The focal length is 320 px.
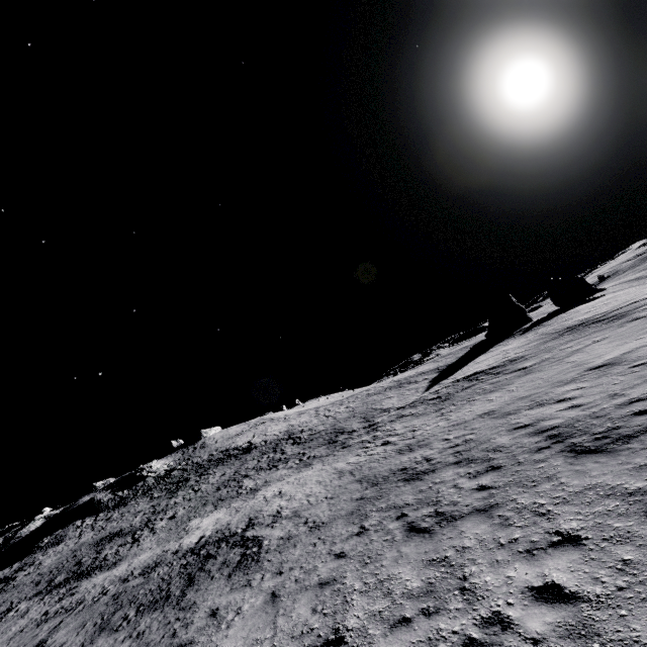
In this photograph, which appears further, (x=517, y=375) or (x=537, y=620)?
(x=517, y=375)

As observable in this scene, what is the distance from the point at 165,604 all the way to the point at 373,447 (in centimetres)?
1264

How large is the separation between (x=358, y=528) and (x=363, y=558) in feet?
6.99

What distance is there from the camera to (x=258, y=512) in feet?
60.3

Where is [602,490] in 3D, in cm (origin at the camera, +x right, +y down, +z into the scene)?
(486, 292, 565)

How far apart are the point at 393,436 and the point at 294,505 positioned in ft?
25.4

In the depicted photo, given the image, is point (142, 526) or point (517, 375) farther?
point (142, 526)

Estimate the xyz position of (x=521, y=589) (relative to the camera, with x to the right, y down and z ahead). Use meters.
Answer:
(2.75, 3.71, 4.51)

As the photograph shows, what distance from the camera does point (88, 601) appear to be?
17.5 metres

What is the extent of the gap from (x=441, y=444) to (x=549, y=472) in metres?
7.40

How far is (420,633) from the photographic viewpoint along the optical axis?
15.4 ft

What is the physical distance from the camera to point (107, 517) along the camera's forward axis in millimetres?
42688

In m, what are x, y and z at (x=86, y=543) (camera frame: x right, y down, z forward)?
(-25.01, 23.19, 34.12)

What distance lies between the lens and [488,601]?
4613 millimetres

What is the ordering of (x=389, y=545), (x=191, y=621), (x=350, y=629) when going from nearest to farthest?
1. (x=350, y=629)
2. (x=389, y=545)
3. (x=191, y=621)

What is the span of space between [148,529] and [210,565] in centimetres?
2076

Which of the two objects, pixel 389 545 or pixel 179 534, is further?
pixel 179 534

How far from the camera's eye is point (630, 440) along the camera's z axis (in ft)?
22.1

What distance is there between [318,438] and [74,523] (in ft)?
130

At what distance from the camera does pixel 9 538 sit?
2064 inches

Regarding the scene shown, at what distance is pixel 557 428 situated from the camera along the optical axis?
9344 mm

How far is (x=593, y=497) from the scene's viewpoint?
220 inches

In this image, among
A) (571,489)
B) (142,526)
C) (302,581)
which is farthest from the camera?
(142,526)
